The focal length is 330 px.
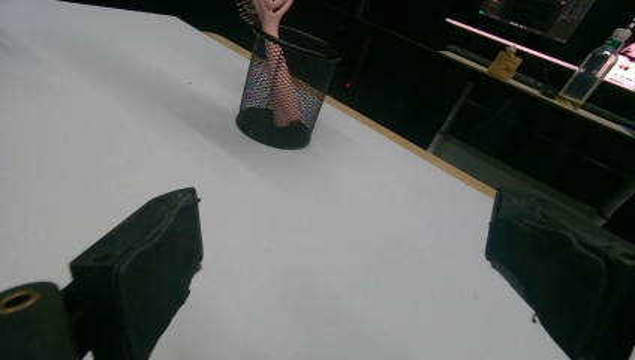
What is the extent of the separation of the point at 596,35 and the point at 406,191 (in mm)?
1475

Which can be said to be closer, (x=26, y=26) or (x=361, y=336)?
(x=361, y=336)

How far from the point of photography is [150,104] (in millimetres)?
314

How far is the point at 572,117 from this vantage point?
941 mm

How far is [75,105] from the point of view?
0.879 feet

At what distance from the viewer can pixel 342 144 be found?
390 mm

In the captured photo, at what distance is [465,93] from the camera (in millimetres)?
1528

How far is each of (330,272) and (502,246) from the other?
14.4 centimetres

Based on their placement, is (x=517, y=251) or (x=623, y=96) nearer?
(x=517, y=251)

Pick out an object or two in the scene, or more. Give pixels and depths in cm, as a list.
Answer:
- bottle (592, 74): 105.6 cm

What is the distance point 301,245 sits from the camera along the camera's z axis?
0.735 feet

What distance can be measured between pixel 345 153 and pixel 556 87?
1.43m

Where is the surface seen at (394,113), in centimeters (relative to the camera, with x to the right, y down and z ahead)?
(42.0, -35.9, 175.7)

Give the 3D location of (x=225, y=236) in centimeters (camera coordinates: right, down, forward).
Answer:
(-5.8, 3.6, 20.7)

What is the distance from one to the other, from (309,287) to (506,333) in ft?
0.47

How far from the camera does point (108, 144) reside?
0.24 m

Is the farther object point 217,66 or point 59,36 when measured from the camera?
point 217,66

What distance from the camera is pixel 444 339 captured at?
19.7 centimetres
